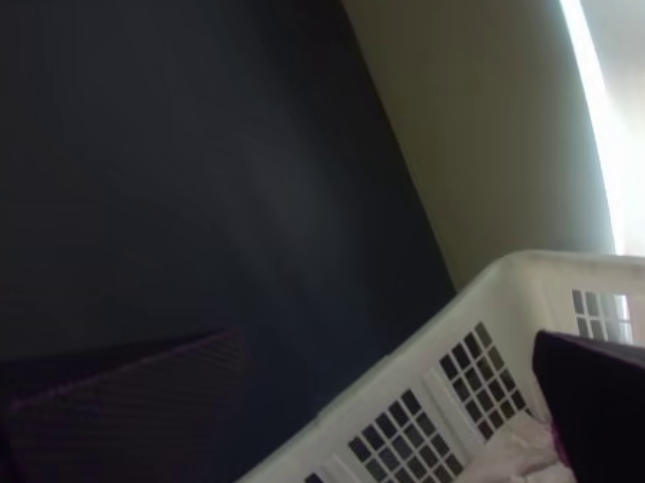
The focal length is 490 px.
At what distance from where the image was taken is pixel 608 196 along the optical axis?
2.278 feet

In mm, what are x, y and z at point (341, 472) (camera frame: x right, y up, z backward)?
(14, -253, -499)

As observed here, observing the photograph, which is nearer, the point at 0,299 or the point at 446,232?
the point at 0,299

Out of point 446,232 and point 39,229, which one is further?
point 446,232

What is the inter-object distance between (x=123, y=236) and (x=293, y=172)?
1.214ft

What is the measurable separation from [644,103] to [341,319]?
2.556ft

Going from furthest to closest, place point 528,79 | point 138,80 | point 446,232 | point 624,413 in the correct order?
1. point 446,232
2. point 138,80
3. point 528,79
4. point 624,413

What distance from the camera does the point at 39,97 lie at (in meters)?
0.776

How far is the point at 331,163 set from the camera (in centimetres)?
105.2

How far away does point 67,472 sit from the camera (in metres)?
0.055

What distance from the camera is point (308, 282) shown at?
1.065 meters

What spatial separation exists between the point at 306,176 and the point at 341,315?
0.323 m

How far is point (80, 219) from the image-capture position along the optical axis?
846 millimetres

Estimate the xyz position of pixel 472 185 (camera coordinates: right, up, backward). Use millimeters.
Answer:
(308, 116, -980)

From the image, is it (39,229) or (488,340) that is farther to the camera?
(39,229)

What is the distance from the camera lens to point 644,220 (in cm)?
65.3

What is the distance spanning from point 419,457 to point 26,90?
2.872 feet

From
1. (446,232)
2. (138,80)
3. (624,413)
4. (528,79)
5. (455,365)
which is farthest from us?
(446,232)

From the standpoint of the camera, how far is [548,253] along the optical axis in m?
0.557

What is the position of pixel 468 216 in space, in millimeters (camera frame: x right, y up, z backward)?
(320, 54, -1053)

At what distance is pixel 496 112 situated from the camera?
0.815 meters

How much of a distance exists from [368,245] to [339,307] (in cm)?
15.7

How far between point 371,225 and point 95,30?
0.724 m
